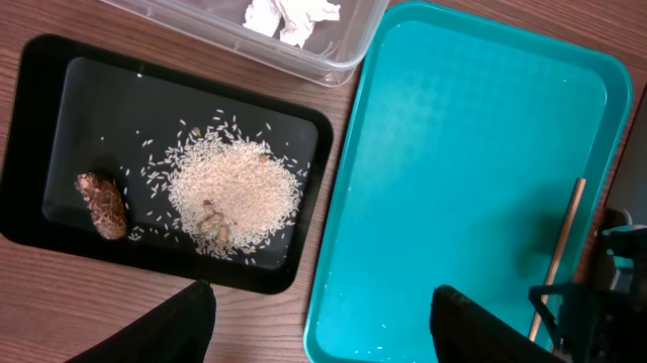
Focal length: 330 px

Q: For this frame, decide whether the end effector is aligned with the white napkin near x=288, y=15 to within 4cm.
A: nope
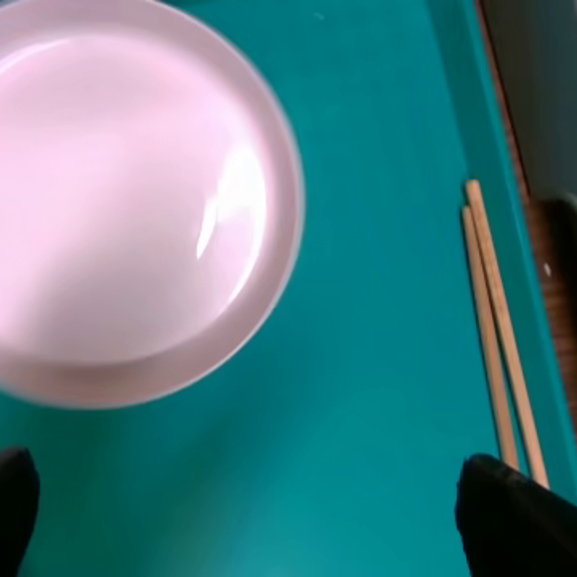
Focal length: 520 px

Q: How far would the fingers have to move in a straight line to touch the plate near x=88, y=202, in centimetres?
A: 19.2
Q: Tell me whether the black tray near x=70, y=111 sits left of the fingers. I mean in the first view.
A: yep
